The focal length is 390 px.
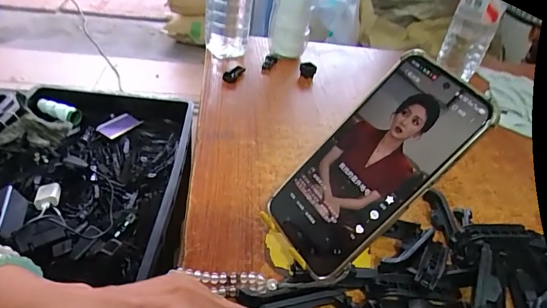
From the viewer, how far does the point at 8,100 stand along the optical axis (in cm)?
96.3

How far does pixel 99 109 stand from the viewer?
1.026 m

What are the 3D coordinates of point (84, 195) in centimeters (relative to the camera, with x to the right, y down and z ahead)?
(-39.0, 8.4, 81.1)

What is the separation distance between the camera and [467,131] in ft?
0.840

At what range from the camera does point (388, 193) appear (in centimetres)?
27.3

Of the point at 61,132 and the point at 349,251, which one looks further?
the point at 61,132

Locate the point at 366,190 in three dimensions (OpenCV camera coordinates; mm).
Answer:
(67, 26, 282)

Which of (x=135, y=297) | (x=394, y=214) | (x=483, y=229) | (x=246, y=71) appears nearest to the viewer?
(x=135, y=297)

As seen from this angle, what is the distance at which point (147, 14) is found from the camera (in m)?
2.502

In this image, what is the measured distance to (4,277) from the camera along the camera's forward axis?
227 millimetres

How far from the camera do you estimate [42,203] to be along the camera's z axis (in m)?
0.768

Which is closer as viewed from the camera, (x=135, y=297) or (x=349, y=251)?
(x=135, y=297)

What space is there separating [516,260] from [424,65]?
0.661 feet

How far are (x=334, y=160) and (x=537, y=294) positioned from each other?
194 mm

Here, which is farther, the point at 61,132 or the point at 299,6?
the point at 61,132

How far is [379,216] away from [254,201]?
0.146 meters

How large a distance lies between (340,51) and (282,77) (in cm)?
16.3

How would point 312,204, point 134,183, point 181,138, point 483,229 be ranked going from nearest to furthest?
1. point 312,204
2. point 483,229
3. point 134,183
4. point 181,138

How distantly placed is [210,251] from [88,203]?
0.562 meters

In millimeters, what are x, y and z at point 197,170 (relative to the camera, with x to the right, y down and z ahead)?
(-78, 17, 405)

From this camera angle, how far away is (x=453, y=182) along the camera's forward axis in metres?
0.455

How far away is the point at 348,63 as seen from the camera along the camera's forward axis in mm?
683

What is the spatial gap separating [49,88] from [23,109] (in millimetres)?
123
